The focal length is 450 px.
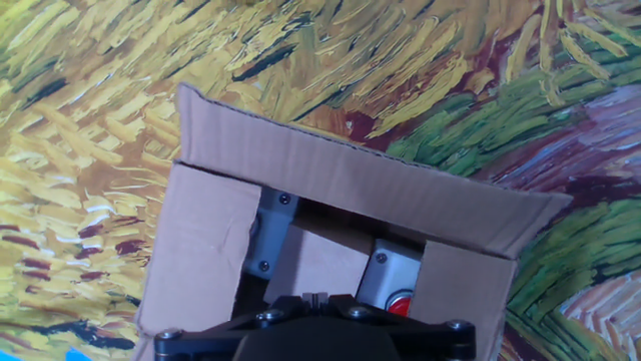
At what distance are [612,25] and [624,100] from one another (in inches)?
2.56

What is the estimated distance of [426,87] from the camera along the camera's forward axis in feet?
1.301

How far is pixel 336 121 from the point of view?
401mm

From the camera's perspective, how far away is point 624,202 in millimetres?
396

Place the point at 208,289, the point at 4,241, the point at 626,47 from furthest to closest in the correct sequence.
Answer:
the point at 4,241
the point at 626,47
the point at 208,289

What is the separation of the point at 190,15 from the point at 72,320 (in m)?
0.297

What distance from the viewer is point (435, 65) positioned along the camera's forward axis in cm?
39.5

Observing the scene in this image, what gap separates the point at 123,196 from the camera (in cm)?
41.1

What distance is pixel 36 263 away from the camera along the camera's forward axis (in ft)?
1.366

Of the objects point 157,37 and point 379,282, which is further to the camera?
point 157,37

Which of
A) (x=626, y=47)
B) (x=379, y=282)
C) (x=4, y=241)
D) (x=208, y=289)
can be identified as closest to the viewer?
(x=208, y=289)

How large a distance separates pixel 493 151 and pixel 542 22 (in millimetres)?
117

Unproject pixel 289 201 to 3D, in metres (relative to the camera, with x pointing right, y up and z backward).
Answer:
(-0.024, -0.018, -0.329)

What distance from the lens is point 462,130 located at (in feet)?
1.305

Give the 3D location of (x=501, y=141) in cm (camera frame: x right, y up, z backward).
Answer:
(15.5, 3.0, -39.7)

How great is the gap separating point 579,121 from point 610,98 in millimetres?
33

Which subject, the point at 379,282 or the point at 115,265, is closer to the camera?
the point at 379,282

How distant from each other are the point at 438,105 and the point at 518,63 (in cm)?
7.6

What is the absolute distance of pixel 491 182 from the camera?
1.309 feet

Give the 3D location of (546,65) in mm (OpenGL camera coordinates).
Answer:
(192, 95, -392)

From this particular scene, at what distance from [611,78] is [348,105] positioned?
227 mm

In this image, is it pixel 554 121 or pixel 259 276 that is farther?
pixel 554 121

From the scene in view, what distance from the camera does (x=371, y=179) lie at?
0.796ft
